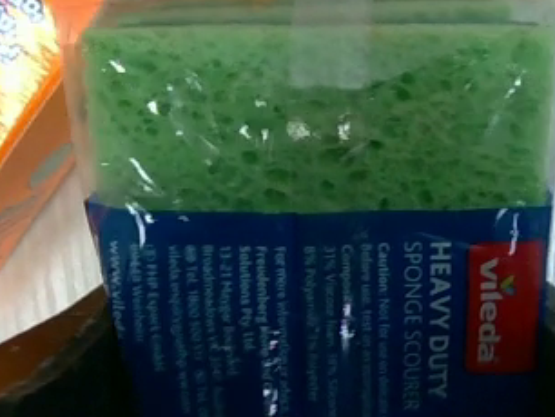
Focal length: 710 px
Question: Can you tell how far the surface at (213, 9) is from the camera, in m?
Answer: 0.09 m

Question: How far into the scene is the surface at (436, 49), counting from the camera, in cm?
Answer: 9 cm

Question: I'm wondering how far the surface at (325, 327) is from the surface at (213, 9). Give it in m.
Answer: 0.05 m

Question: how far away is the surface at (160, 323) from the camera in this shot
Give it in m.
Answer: 0.10 m

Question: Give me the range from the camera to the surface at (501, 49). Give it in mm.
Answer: 86 mm

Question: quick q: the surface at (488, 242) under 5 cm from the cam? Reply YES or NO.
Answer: NO

